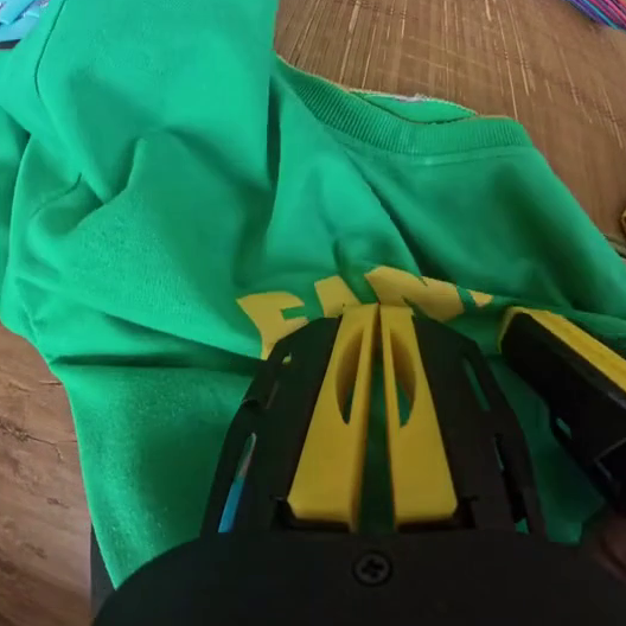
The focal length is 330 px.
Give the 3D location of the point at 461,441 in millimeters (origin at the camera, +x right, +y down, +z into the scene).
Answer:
(33, 30, 69)

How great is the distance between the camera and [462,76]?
245 mm

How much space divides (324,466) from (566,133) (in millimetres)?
383

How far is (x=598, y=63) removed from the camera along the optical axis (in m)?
0.284

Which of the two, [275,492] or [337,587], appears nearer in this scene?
[337,587]

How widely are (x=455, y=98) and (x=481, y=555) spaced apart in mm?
320

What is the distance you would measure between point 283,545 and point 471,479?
41mm

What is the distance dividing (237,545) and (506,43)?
0.466 meters

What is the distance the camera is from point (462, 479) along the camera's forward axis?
6.2 cm

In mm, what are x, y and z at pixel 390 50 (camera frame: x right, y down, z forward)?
(58, -238, 242)

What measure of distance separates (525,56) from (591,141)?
12.8 centimetres

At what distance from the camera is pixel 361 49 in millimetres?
239

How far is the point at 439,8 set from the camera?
10.18 inches

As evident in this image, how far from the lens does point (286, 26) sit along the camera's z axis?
0.237m

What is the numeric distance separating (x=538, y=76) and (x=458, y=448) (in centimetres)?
41.3

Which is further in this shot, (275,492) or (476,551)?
(275,492)

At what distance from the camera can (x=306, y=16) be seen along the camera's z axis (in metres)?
0.241

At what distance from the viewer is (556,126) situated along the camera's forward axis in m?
0.249

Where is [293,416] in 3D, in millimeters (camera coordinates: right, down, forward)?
(-5, 26, 82)

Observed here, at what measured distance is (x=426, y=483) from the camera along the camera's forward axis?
6.3 centimetres
